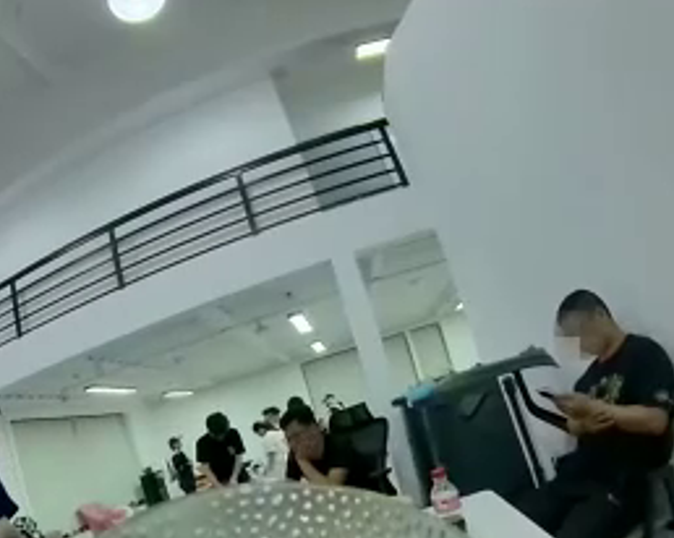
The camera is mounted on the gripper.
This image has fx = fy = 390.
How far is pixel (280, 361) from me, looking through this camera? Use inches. 274.1 in
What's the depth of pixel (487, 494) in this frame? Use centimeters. 93.8 cm
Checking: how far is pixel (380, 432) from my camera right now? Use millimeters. 2507 mm
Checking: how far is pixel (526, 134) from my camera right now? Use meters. 1.873 m
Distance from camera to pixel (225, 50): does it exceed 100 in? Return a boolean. true
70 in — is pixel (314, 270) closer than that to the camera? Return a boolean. false
